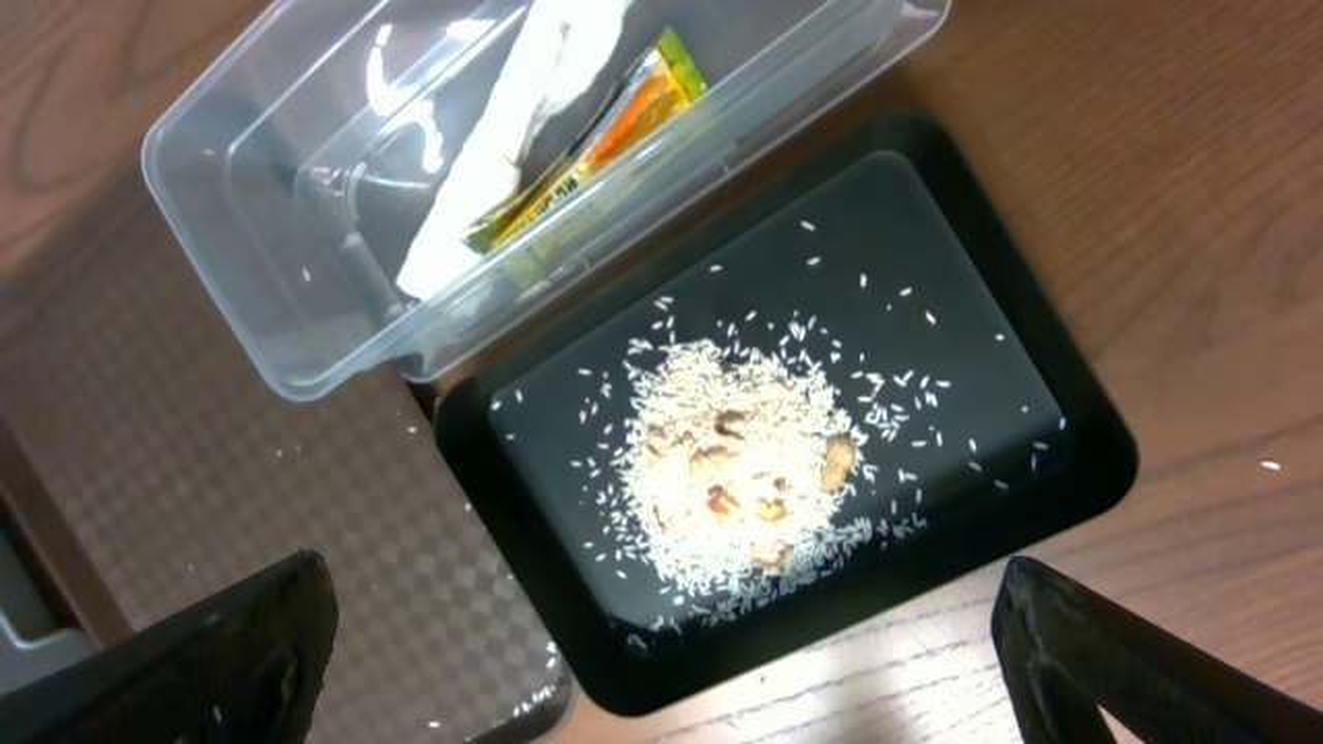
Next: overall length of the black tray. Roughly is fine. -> around 283 millimeters
